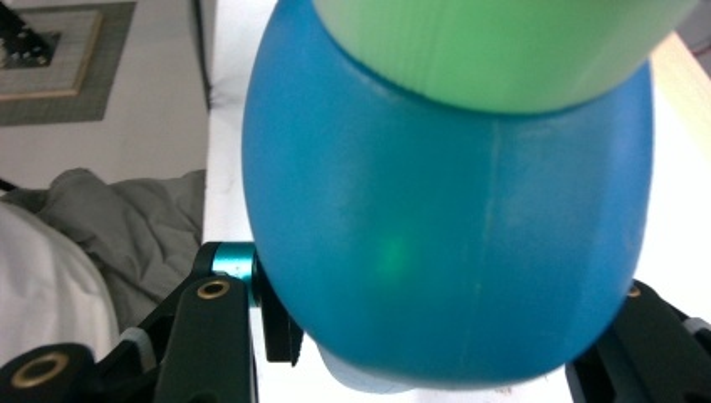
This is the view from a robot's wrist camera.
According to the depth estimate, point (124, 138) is 133.6 cm from the camera.
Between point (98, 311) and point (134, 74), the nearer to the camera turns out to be point (98, 311).
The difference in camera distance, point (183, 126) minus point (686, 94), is 93.7 cm.
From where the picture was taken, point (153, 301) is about 37.6 cm away.
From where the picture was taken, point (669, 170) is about 36.1 cm away.
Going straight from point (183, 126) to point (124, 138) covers 21.7 cm.
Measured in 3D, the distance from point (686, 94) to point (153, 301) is 62.8 cm.
